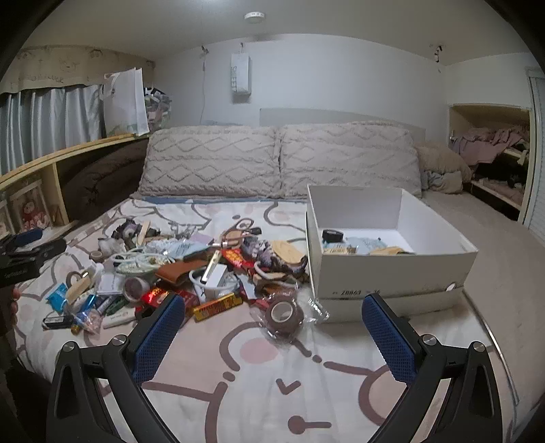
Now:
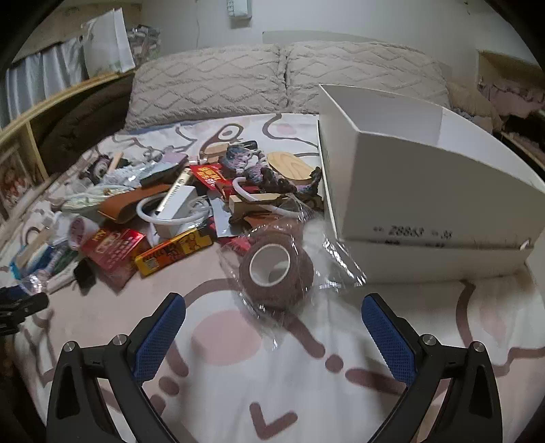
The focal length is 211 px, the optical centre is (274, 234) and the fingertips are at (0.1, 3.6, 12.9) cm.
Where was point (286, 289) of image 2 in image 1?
[291, 323]
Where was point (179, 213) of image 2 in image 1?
[220, 283]
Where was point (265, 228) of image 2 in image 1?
[277, 294]
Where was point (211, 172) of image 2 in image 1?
[235, 255]
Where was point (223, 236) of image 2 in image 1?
[251, 298]
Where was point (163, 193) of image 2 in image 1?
[203, 267]
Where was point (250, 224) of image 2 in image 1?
[267, 291]
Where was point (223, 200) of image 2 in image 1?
[248, 276]
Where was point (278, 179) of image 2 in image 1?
[281, 264]
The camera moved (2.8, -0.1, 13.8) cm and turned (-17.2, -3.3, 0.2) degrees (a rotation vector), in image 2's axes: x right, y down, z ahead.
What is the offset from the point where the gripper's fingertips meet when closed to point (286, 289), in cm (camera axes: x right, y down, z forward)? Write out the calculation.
Match in image 1: (291, 323)
Lens distortion: too large to triangulate
Depth by eye ≈ 12.0 cm
Right of the camera = (x - centre x) · depth / focal length = (286 - 274) · 12.0 / 211 = 0.7 cm
Down from the camera = (y - centre y) · depth / focal length = (289 - 234) · 12.0 / 211 = 3.1 cm
From the fingertips = (right, down, depth) - fingertips = (0.7, 3.1, 12.0) - (0.1, 3.6, 12.9) = (0.6, -0.5, -0.9) cm
If I closed now, would that point be between the fingertips? yes
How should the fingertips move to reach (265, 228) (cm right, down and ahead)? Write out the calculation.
Match in image 1: (277, 294)
Lens distortion: small
Without the rotation = (277, 294) rotated by (17.2, 3.3, -0.2) degrees = (289, 229)
Shift in x = 289 - 265 = 24 px
Pixels from centre = 289 - 274 = 15 px
Depth = (focal length · move right - pixels from centre · move ahead) / shift = (211 · 2.8 - 15 · 13.8) / 24 = (590.8 - 207) / 24 = 383.8 / 24 = 16.0 cm
Right of the camera = (x - centre x) · depth / focal length = (265 - 274) · 16.0 / 211 = -0.7 cm
Down from the camera = (y - centre y) · depth / focal length = (228 - 234) · 16.0 / 211 = -0.5 cm
From the fingertips = (right, down, depth) - fingertips = (-0.7, -0.5, 16.0) - (0.1, 3.6, 12.9) = (-0.8, -4.1, 3.1) cm
If I closed now, would that point be between the fingertips? no
